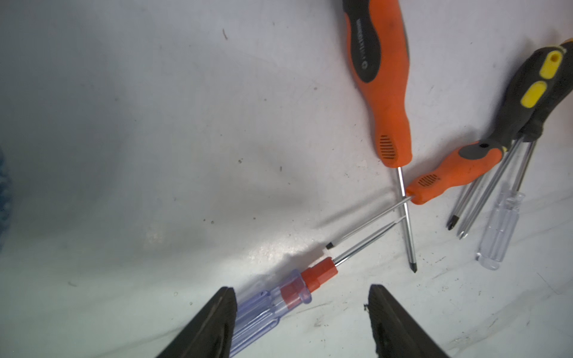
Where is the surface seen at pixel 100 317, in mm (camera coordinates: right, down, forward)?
(-102, 68, 105)

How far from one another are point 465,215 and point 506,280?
0.425 ft

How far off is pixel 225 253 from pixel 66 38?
115mm

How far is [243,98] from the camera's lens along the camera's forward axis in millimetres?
106

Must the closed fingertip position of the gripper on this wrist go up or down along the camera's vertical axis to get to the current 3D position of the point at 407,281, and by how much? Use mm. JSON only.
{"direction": "down", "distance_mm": 34}

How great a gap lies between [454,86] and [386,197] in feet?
0.31

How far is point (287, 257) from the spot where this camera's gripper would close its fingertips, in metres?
0.04

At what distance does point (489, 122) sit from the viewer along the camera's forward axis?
0.569ft

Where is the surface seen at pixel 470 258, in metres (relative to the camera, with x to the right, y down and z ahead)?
(0.177, 0.075, 0.202)

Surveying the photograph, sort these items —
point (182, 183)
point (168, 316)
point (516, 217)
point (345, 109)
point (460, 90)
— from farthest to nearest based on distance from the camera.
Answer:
point (516, 217), point (460, 90), point (345, 109), point (182, 183), point (168, 316)

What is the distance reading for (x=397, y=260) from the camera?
0.551 feet

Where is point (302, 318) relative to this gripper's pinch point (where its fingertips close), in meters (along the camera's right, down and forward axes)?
(0.006, 0.046, 0.053)

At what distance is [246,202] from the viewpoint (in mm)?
118

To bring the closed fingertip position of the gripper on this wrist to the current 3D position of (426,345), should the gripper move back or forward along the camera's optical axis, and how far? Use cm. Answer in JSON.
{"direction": "back", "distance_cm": 3.4}

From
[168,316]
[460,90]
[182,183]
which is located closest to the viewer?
[168,316]

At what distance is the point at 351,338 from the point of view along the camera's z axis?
16.8 centimetres

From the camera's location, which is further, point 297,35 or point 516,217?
point 516,217

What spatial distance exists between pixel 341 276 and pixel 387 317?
0.08 m

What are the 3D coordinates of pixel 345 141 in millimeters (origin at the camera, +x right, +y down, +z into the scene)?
(33, -23, 131)

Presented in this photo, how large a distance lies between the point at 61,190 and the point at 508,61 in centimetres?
30.9

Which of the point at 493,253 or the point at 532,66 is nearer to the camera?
the point at 532,66

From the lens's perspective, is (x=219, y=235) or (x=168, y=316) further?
(x=219, y=235)

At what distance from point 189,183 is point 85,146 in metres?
0.04

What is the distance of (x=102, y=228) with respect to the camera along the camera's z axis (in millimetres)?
98

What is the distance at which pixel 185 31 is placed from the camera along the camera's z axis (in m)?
0.09

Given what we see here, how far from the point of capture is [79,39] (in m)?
0.08

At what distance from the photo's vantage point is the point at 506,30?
15.9 cm
